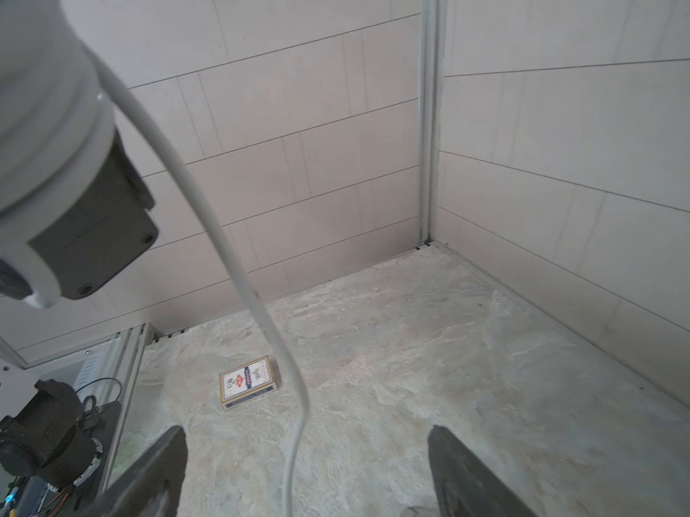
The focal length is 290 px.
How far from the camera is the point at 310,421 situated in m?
0.413

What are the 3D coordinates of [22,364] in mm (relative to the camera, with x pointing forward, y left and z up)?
(555, 730, -222)

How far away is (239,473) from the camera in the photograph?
0.362 m

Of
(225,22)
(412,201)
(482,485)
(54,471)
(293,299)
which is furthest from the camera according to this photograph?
(412,201)

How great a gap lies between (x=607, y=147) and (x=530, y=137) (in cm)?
10.2

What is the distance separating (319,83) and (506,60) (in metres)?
0.303

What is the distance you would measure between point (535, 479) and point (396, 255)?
0.527 meters

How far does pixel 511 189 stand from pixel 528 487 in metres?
0.403

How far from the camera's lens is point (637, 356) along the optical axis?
1.421 feet

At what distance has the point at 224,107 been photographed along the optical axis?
1.703ft

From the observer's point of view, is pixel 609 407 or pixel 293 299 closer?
pixel 609 407

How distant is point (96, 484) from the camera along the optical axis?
1.163 feet

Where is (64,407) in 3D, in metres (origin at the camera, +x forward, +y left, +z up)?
(0.316, 0.355, -0.175)

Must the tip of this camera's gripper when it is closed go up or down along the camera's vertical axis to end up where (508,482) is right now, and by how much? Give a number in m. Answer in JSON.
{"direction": "down", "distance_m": 0.177}

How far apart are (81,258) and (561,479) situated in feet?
1.529

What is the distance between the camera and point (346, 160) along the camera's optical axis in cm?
64.8

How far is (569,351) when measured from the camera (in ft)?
1.520

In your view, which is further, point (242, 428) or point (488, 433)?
point (242, 428)

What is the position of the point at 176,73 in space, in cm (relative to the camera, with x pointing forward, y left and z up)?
(47.2, 28.9, 29.3)

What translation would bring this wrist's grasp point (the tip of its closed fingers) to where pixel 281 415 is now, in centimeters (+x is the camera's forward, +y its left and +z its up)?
(33.2, 8.7, -16.9)

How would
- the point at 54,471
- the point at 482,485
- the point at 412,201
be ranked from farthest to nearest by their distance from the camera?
the point at 412,201
the point at 54,471
the point at 482,485

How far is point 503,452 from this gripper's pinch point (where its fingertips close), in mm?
369

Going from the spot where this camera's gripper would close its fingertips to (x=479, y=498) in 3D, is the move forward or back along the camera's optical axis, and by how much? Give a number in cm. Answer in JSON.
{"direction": "back", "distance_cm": 1.9}

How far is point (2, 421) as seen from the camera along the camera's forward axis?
25.8 cm

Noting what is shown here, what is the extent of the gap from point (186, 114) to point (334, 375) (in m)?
0.501

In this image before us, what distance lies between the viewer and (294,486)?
1.139 ft
